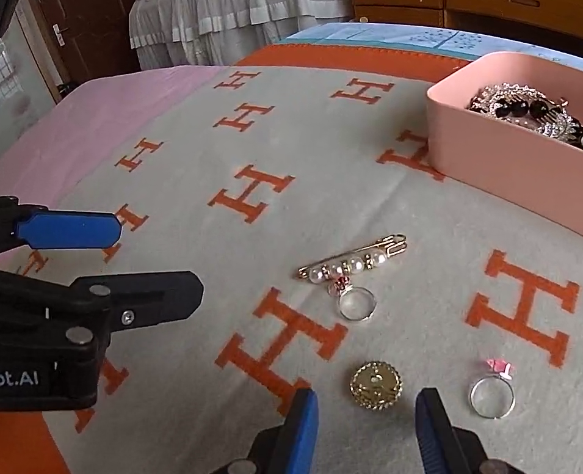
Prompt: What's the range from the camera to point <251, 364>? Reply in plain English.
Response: In this image, the depth of point <251, 364> is roughly 151 millimeters.

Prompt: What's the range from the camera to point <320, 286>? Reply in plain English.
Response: In this image, the depth of point <320, 286> is roughly 169 millimeters.

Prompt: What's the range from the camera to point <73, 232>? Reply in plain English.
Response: In this image, the depth of point <73, 232> is roughly 172 millimeters.

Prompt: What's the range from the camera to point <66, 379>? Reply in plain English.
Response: In this image, the depth of point <66, 379> is roughly 74 millimeters.

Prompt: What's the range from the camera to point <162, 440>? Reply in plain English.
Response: In this image, the depth of point <162, 440> is roughly 137 millimeters.

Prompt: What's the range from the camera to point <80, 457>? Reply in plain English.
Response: In this image, the depth of point <80, 457> is roughly 140 millimeters.

